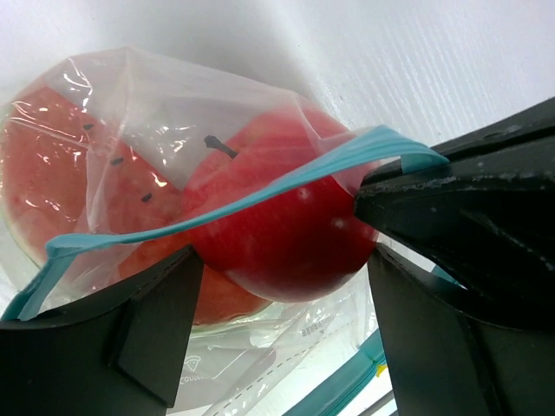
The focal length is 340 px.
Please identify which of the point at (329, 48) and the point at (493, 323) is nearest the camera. point at (493, 323)
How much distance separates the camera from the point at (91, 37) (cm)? 15.9
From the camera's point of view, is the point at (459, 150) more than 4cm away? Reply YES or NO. YES.
